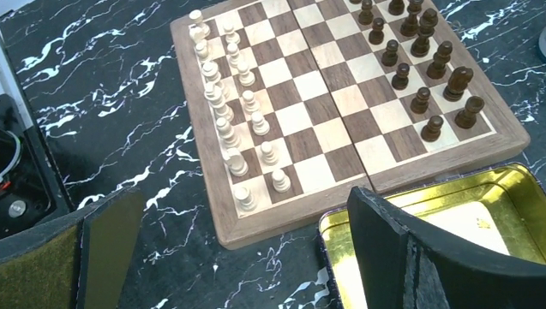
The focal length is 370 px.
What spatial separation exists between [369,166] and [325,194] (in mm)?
47

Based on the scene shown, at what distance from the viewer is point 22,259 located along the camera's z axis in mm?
73

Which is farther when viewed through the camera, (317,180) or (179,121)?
(179,121)

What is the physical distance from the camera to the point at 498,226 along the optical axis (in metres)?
0.317

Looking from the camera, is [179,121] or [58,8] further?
[58,8]

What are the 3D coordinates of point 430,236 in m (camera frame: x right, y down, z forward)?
(0.039, 0.020, 0.093)

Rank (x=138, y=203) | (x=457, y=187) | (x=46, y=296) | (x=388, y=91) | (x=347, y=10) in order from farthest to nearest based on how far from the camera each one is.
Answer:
(x=347, y=10)
(x=388, y=91)
(x=457, y=187)
(x=138, y=203)
(x=46, y=296)

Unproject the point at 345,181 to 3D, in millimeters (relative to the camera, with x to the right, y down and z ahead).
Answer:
(64, 24, 332)

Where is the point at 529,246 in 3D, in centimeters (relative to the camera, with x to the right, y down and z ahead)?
(20.9, 7.5, 30.7)

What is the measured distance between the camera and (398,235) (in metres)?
0.098

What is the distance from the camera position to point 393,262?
102 millimetres

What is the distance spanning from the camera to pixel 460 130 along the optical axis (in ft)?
1.105

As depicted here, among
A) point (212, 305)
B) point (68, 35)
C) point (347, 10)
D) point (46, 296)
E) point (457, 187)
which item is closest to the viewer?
point (46, 296)

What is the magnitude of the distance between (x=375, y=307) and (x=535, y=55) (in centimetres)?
38.9

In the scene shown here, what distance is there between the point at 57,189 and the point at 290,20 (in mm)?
323

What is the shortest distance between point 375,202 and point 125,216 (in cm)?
8.6

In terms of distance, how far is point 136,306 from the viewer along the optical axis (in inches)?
13.37

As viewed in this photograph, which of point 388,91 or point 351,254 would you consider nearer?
point 351,254

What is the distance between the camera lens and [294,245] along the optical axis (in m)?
0.342

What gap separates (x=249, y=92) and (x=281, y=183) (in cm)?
10.4

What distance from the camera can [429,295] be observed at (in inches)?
3.19

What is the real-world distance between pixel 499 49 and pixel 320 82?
0.195 metres

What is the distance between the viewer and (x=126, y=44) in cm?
48.3
